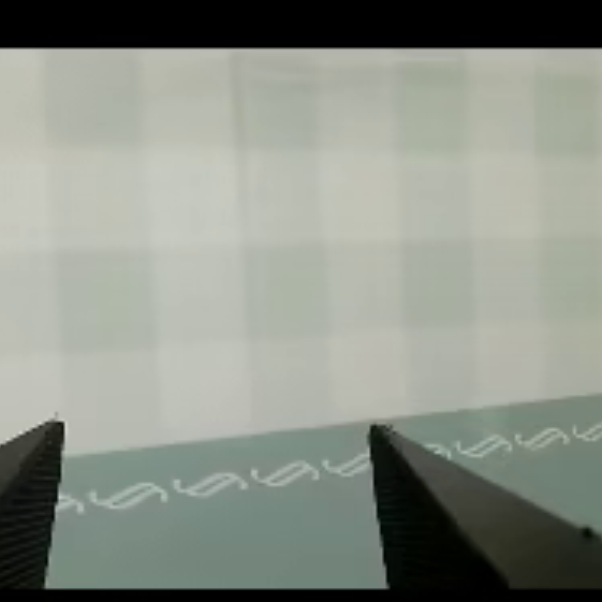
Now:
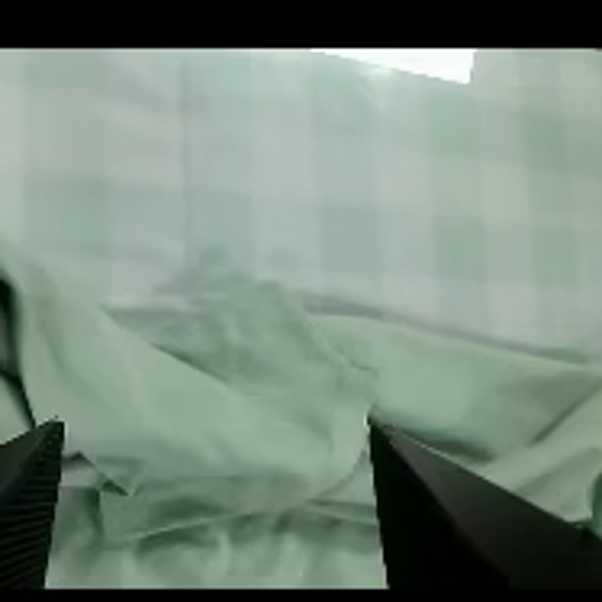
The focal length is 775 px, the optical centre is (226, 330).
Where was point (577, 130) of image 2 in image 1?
out of view
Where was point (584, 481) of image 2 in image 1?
out of view
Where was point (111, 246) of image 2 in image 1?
out of view
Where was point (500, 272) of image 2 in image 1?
out of view
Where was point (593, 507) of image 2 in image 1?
out of view
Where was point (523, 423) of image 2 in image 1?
out of view
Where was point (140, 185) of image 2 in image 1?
out of view
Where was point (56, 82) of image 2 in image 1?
out of view
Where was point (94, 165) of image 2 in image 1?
out of view
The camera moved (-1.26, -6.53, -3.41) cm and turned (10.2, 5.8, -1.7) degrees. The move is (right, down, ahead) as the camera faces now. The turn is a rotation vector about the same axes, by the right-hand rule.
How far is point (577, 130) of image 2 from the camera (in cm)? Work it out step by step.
In image 1: out of view, so can't triangulate
Estimated depth ≈ 51.2 cm
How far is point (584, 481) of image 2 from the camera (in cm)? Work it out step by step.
In image 1: out of view, so can't triangulate
Estimated depth ≈ 47.6 cm
